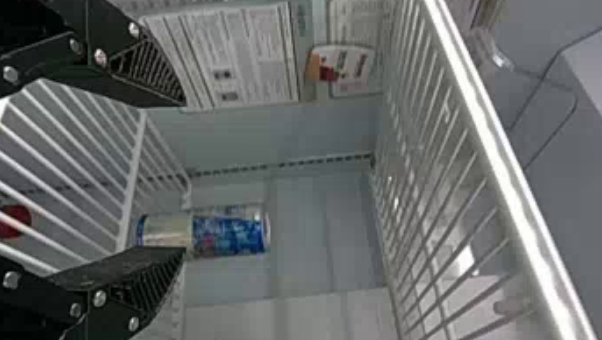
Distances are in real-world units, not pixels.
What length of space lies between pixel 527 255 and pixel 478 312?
1.132 ft

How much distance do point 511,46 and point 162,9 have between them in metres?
0.359

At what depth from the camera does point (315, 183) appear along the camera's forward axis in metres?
0.589

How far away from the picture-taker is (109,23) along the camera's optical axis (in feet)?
0.435

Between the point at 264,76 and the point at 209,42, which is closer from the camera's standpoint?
the point at 209,42

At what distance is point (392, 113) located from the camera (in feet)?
1.346

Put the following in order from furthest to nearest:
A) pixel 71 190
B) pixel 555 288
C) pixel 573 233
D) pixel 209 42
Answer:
1. pixel 71 190
2. pixel 573 233
3. pixel 209 42
4. pixel 555 288

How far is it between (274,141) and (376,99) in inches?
5.82

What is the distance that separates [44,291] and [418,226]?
0.294 meters

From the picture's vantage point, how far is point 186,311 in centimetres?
48.9

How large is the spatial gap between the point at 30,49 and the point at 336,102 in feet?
1.253

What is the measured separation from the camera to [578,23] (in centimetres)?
38.7

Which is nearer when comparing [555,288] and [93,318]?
[93,318]

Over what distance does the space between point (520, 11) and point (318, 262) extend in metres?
0.378

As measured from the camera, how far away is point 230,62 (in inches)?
15.83

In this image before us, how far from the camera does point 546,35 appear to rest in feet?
1.303

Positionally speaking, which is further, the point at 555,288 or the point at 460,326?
the point at 460,326

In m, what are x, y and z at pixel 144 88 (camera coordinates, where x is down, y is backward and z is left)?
(-0.032, -0.151, 0.061)

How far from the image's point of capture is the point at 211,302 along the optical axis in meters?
0.507

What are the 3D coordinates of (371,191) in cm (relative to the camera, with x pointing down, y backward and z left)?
(3.3, -56.4, -10.5)

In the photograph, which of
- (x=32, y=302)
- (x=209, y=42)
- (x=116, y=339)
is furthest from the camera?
(x=209, y=42)

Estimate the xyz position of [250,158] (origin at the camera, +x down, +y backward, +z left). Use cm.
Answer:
(-1.6, -55.1, 7.3)

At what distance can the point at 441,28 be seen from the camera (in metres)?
0.235
